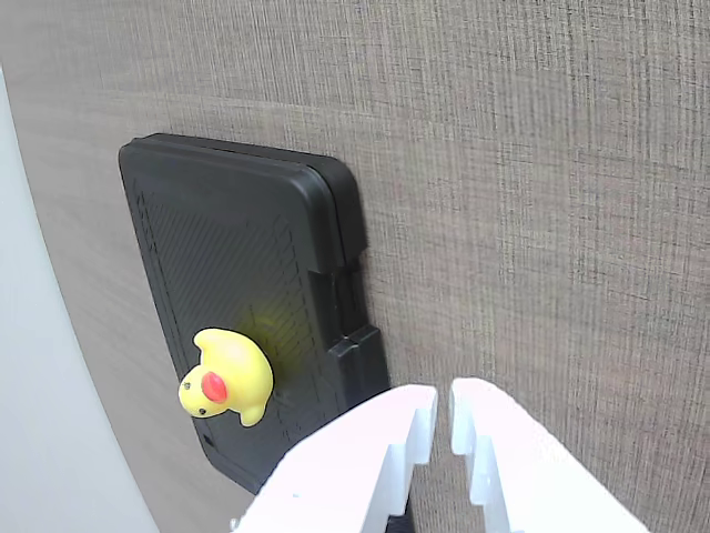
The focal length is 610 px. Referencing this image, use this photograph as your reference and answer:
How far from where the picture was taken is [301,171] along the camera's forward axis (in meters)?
0.17

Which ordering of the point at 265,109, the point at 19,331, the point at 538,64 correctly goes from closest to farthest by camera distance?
the point at 538,64
the point at 265,109
the point at 19,331

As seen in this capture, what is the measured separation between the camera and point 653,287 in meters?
0.13

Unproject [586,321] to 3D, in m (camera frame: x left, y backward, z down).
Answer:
(-0.047, -0.148, 0.015)

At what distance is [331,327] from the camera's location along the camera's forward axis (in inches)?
7.22

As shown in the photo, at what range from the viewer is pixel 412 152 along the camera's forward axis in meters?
0.16

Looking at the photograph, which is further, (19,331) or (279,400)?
(19,331)

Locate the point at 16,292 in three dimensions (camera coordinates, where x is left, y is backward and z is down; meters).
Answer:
(0.282, -0.361, 0.022)

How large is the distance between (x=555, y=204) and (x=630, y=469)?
82 mm

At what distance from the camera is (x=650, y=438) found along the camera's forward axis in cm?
14.9

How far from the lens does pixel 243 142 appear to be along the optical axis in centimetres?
19.9

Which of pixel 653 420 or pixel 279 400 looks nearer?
pixel 653 420

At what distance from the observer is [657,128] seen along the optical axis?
0.12 meters

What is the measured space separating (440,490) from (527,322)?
8.8 centimetres

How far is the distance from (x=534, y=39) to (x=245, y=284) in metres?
0.12

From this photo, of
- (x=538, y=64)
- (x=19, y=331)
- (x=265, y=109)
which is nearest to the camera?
(x=538, y=64)

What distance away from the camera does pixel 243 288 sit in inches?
7.82

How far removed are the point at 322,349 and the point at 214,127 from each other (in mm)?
89

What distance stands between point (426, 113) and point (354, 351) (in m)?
0.07

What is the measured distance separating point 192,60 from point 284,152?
0.194 ft

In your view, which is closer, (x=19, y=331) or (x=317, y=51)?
(x=317, y=51)

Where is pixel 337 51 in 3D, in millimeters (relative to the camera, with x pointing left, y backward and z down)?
(17, -160, -59)

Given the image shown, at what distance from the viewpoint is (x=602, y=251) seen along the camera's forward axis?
0.452 feet
